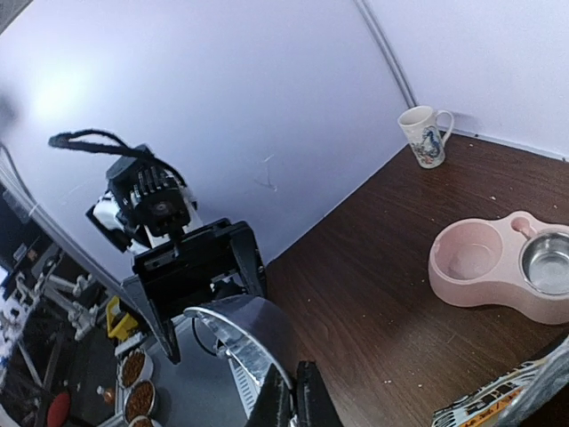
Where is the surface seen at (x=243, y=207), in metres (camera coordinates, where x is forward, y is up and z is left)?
(0.789, 0.010, 0.120)

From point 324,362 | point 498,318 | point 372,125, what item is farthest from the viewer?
point 372,125

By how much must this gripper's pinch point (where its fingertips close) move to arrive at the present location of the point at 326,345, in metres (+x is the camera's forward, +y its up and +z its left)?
(0.429, -0.194, -0.069)

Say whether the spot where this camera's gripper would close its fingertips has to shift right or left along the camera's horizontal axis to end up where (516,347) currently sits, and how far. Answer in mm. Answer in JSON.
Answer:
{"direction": "right", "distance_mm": 326}

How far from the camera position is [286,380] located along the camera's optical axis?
0.079 meters

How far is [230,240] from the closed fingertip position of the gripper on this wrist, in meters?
0.168

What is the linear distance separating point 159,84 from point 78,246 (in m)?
0.459

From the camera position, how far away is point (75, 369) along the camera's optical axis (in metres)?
2.563

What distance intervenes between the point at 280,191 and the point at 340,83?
0.345m

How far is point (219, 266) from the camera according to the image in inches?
10.90

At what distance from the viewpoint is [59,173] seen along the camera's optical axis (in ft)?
1.901

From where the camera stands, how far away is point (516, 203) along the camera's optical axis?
481 millimetres

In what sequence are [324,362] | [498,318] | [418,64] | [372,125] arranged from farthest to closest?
[372,125] > [418,64] > [324,362] > [498,318]

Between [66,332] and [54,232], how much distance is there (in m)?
3.735

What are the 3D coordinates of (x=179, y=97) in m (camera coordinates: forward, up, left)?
(0.638, 0.265, 0.255)

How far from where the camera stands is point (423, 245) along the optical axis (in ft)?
1.845

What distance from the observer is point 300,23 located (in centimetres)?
67.8

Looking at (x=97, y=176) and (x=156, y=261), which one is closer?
(x=156, y=261)

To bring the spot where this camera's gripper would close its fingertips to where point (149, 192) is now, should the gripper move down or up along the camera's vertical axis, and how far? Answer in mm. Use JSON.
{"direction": "up", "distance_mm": 68}

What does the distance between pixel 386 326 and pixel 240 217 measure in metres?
0.469

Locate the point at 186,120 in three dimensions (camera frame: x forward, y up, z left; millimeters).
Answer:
(663, 214, 242)

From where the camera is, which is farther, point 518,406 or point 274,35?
point 274,35

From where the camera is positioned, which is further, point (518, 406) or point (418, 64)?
point (418, 64)

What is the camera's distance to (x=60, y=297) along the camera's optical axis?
1026 millimetres

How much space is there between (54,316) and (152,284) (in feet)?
14.062

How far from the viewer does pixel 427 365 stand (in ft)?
1.271

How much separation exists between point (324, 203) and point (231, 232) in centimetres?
64.0
